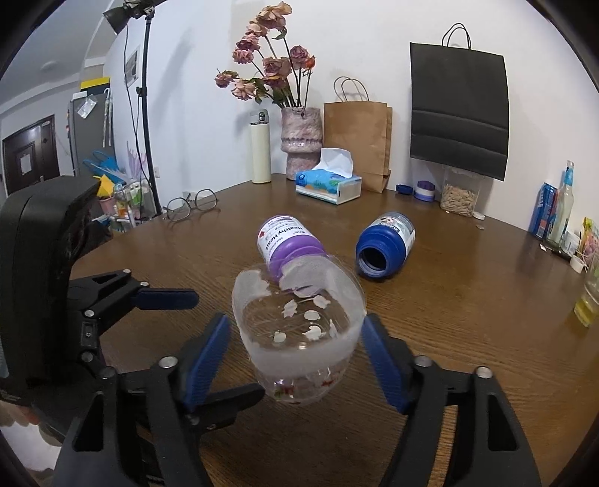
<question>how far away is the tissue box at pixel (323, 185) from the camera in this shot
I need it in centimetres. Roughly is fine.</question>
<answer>Approx. 50 cm.</answer>
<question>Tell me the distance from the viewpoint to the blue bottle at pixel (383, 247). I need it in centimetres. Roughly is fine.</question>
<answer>Approx. 24 cm.</answer>
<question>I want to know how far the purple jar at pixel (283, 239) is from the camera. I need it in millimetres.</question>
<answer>Approx. 230 mm.</answer>
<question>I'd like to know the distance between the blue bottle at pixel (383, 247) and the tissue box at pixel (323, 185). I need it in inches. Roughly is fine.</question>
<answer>Approx. 12 in.</answer>
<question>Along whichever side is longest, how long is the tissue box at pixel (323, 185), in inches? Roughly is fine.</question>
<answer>Approx. 6 in.</answer>
